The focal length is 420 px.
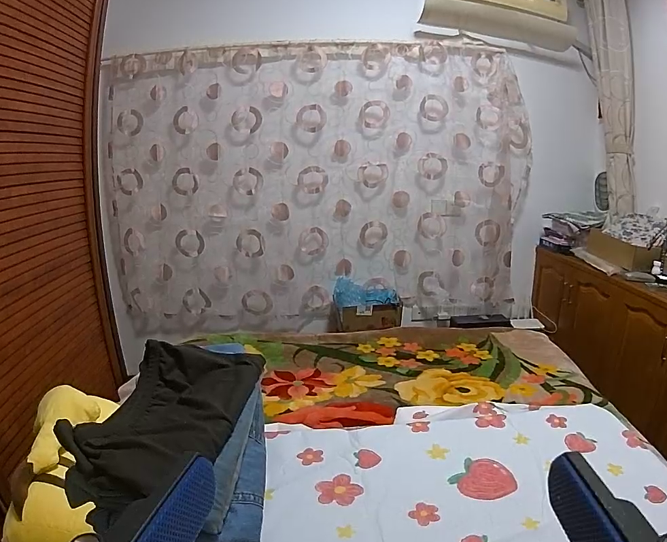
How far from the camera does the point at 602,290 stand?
159.5cm

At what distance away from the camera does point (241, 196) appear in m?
2.011

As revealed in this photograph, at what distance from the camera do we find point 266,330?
2163mm

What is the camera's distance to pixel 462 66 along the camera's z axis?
6.238 feet

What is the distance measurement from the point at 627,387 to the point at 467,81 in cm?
163.1

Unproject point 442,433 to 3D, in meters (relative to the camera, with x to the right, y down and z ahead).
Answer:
(0.140, 0.207, 0.500)

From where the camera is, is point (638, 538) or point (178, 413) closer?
point (638, 538)

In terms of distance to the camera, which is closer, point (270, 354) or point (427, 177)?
point (270, 354)

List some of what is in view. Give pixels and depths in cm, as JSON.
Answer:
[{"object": "yellow plush", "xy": [52, 473], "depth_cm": 46.4}, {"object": "bed", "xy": [650, 453], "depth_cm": 40.2}, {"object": "strawberry sheet", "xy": [391, 541], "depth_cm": 33.3}]

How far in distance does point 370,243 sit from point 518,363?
3.352 feet

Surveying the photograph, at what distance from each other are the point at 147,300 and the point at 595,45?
2.721m

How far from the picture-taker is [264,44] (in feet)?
6.050

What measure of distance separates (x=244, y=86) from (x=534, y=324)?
6.264 ft

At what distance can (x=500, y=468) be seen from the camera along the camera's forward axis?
1.390ft

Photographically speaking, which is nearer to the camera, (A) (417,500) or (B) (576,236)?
(A) (417,500)

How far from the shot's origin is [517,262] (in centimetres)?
214.0

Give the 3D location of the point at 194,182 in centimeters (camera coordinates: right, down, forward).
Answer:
(-68.6, -45.2, 197.9)

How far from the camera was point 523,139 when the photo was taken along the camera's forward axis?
6.541 ft
